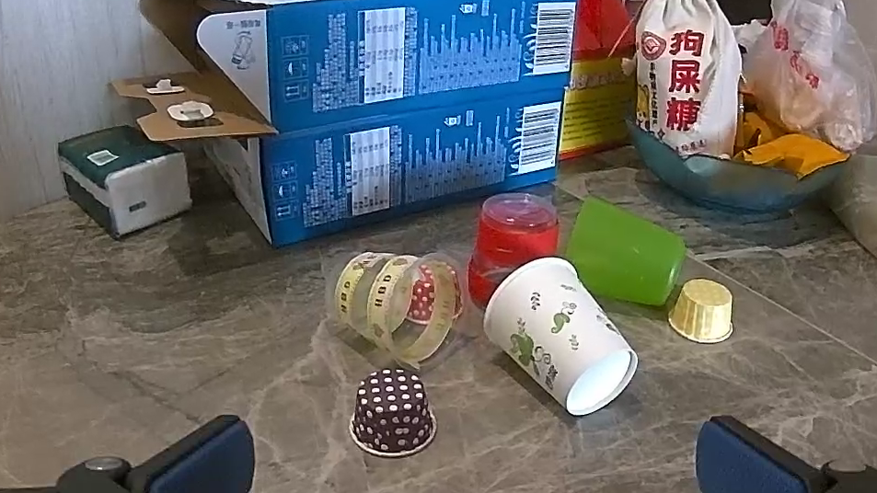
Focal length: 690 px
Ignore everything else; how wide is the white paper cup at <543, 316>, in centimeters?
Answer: around 5.7cm
